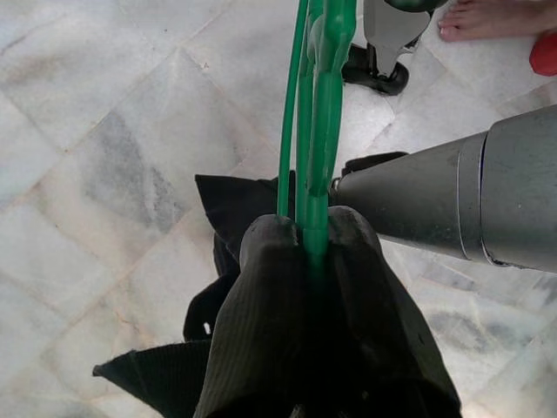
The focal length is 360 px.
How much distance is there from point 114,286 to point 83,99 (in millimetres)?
371

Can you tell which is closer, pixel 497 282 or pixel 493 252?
pixel 493 252

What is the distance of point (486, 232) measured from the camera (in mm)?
194

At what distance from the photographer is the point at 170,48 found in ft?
2.160

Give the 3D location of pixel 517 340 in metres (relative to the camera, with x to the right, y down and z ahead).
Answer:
(0.546, 0.306, 0.798)

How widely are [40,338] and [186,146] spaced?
1.643 ft

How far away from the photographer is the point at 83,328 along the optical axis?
723 mm

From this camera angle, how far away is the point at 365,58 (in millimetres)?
627

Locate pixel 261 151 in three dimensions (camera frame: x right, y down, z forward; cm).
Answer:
(-3.7, -11.3, 69.4)

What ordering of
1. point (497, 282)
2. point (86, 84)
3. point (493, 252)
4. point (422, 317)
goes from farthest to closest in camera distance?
1. point (497, 282)
2. point (86, 84)
3. point (493, 252)
4. point (422, 317)

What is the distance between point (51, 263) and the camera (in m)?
0.701

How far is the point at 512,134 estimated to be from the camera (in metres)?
0.184

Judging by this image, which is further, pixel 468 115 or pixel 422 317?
pixel 468 115

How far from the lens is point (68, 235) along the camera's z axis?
0.695 m

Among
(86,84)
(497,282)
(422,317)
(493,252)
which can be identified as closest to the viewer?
(422,317)

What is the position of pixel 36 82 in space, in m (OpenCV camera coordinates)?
(-0.457, -0.237, 0.655)

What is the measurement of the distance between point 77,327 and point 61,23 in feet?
1.953

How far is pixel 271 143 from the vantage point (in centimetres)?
69.3

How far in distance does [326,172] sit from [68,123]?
29.24 inches

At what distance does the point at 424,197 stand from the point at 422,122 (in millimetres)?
535

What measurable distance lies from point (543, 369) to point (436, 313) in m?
0.312

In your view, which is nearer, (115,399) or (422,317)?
(422,317)

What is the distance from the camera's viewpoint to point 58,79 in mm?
656
